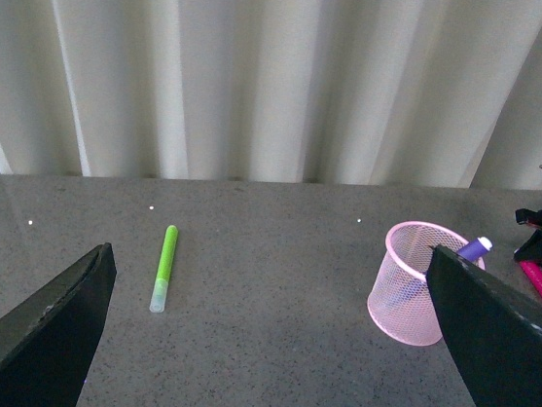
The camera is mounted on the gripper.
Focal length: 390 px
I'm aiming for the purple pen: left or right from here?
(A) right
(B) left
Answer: A
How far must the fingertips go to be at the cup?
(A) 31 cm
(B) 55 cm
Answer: A
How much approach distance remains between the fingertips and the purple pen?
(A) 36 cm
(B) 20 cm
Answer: B
